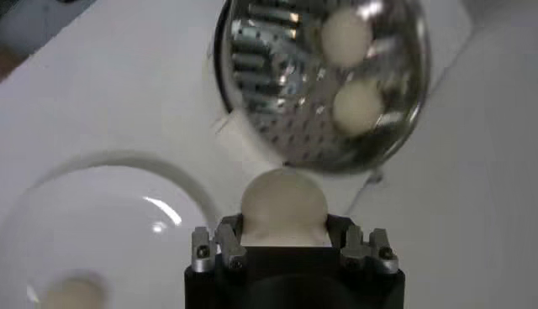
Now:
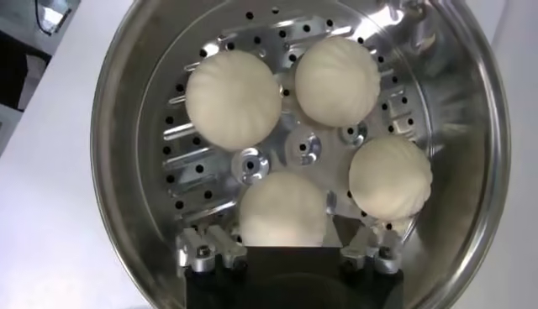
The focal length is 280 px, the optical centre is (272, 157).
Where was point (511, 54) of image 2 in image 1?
[447, 92]
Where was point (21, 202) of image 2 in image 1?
[90, 46]
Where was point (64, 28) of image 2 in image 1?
out of view
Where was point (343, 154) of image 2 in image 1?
[335, 83]
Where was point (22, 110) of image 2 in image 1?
out of view
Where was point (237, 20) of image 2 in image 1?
out of view
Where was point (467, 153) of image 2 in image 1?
[403, 103]
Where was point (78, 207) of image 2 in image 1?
[130, 68]
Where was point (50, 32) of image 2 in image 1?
out of view
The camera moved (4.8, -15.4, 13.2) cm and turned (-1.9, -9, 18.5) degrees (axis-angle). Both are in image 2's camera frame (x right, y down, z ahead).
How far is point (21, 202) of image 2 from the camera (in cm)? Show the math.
Same point in image 1: (90, 46)
Lens distortion: small
With the camera's turn undone = (90, 46) rotated by (1.9, 9, -18.5) degrees = (121, 98)
Disparity in y = 98 - 202 = -104 px
Pixels from centre = 98 - 157 = -59 px
Depth = (focal length * move down - pixels from centre * move ahead) / disparity = (280 * (-15.4) - (-59) * 13.2) / (-104) = (-4312 - (-778.8)) / (-104) = -3533.2 / (-104) = 34.0 cm
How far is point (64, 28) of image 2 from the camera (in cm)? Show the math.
Same point in image 1: out of view, so can't triangulate
Estimated depth: about 80.8 cm
